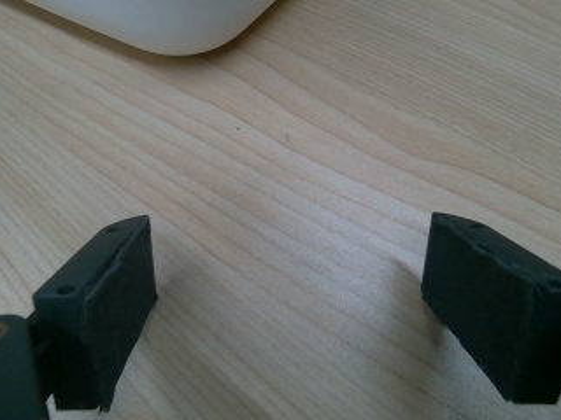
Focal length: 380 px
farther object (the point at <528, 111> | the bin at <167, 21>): The point at <528, 111>.
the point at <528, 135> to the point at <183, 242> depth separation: 2.8 centimetres.
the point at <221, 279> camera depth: 10.7 centimetres.
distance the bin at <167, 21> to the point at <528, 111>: 13.3 centimetres.
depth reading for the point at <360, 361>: 9.9 centimetres.
